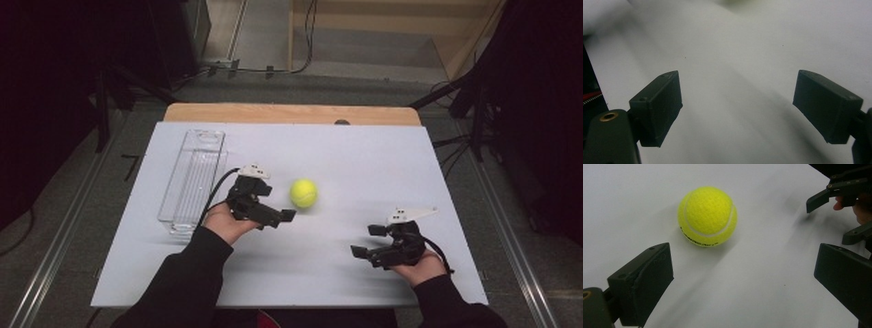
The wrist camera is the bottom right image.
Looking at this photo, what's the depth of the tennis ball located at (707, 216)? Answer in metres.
about 0.139 metres
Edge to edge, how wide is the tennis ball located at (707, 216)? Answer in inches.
about 2.4 inches
